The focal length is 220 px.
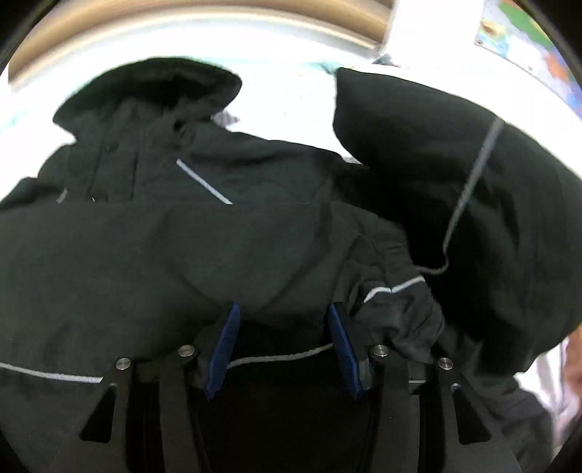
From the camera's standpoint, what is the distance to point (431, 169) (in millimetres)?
118

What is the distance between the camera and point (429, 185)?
0.123m

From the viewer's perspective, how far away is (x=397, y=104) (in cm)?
12.0

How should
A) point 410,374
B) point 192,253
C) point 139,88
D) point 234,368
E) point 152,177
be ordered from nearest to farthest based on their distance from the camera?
point 410,374
point 234,368
point 192,253
point 152,177
point 139,88

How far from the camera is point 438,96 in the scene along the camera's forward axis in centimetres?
9.9

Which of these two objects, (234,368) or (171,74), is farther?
(171,74)

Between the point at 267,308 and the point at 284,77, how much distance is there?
595mm

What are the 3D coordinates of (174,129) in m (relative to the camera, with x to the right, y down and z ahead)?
(-0.109, -0.114, 0.179)

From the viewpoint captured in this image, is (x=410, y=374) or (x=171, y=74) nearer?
(x=410, y=374)

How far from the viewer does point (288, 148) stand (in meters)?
0.191

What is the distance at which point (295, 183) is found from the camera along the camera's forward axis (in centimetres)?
17.8

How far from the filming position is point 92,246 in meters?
0.099

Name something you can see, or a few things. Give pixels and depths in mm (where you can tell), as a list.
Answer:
- large black hooded jacket (218, 247): 121 mm
- coloured map (527, 40)

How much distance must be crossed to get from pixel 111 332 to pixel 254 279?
82 millimetres

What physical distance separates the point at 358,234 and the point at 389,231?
0.026 metres

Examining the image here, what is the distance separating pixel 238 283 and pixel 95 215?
4.35 inches

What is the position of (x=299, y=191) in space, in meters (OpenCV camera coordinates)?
(0.009, -0.043, 0.174)

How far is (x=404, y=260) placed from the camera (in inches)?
5.21
